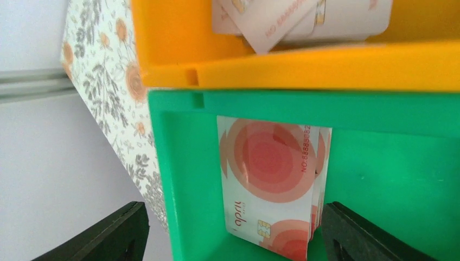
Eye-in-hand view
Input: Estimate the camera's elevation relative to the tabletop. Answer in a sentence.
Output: The camera is at 0.148 meters.
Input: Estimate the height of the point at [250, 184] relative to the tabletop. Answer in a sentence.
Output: It's 0.041 meters up.
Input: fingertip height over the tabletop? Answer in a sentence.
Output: The drop is 0.083 meters.
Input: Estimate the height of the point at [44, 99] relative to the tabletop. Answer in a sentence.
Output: Its height is 0.030 meters.
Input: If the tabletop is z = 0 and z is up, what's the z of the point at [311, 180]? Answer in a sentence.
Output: It's 0.038 meters up.
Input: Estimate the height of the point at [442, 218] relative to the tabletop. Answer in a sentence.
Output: Its height is 0.000 meters.
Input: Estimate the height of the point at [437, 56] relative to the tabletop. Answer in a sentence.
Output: It's 0.081 meters up.
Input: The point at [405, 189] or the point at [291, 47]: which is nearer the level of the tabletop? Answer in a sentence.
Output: It's the point at [405, 189].
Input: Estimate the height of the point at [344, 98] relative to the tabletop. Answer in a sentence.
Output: Its height is 0.078 meters.
